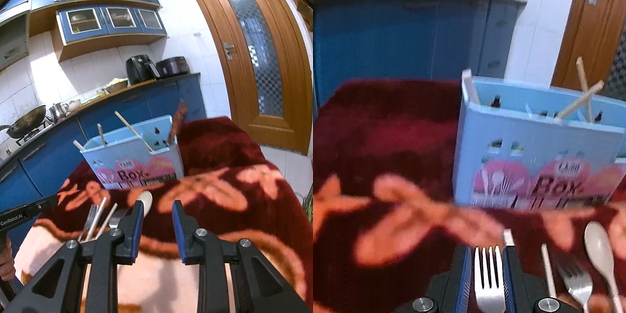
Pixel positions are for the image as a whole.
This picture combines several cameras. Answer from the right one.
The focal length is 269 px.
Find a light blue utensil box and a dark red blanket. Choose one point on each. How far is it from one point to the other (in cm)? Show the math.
Light blue utensil box: at (538, 155), depth ~ 22.6 cm
Dark red blanket: at (356, 155), depth ~ 29.1 cm
Difference in the image plane ~ 20.0 cm
Depth difference = 29.1 - 22.6 = 6.5 cm
Distance = sqrt(difference in the image plane**2 + depth difference**2) = sqrt(20.0**2 + 6.5**2) = 21.0 cm
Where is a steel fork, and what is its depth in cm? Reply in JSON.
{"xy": [488, 277], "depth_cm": 19.9}
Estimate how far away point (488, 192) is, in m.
0.25
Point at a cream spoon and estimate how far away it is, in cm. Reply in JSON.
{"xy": [599, 246], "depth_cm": 23.2}
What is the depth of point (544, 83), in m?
1.51
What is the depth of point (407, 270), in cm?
19.4
